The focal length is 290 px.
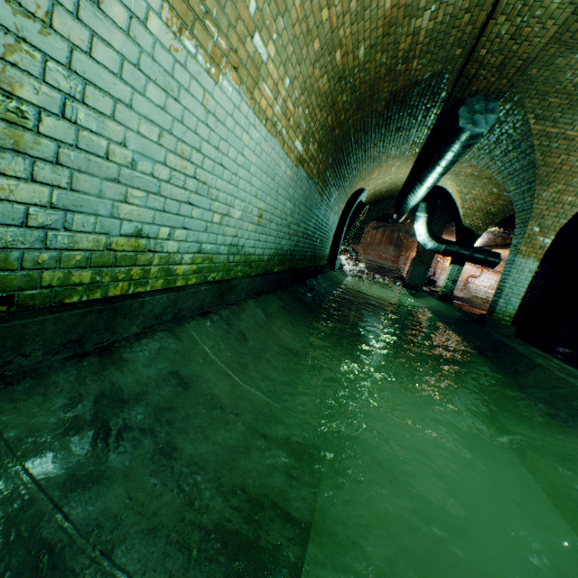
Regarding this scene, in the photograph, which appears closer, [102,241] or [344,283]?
[102,241]

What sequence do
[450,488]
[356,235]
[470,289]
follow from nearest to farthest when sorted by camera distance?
[450,488], [356,235], [470,289]

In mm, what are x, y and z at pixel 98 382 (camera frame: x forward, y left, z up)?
(1400, 921, -453)

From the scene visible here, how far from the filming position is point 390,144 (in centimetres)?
796

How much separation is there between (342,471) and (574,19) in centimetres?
580

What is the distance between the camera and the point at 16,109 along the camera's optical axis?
1.04 meters

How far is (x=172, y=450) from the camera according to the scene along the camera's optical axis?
139cm

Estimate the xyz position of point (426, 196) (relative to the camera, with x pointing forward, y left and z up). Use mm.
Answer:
(11461, -5462, 3671)

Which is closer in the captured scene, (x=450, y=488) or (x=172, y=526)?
(x=172, y=526)

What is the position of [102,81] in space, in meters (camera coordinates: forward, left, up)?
(1.28, 0.83, 0.92)

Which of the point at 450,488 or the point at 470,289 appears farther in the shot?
the point at 470,289

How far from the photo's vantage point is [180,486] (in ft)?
4.10

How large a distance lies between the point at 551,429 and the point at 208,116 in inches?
170

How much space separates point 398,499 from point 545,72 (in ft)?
21.1

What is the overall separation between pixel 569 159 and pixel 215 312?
7489 mm

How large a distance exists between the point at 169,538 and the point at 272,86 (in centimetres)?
324

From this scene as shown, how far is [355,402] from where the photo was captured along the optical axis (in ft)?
9.04

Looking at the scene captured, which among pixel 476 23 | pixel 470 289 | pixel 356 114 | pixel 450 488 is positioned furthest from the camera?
pixel 470 289

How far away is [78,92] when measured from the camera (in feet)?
3.96

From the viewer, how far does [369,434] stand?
231 cm

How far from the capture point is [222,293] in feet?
9.46

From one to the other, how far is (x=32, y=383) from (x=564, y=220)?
8.96 meters

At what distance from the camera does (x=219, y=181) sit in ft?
7.86
